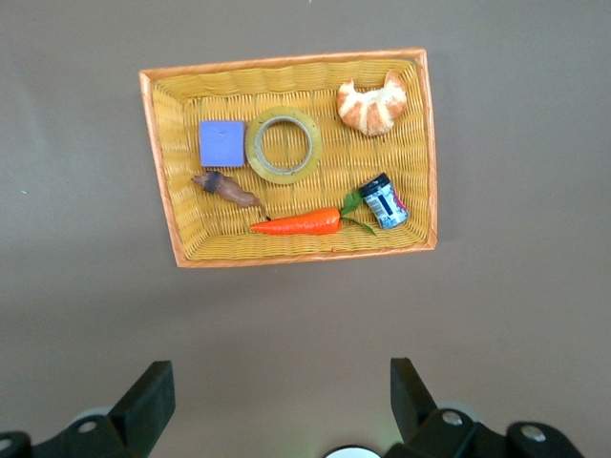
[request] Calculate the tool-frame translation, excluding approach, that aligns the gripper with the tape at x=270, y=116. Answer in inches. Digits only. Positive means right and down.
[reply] -1.6, -7.1
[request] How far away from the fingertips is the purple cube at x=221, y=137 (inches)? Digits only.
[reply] 16.3
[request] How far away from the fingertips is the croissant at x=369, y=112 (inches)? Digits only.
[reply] 17.1
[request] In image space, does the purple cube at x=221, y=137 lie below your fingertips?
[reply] no
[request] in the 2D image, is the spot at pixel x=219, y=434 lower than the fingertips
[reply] yes
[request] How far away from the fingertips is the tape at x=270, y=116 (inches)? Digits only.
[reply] 17.4
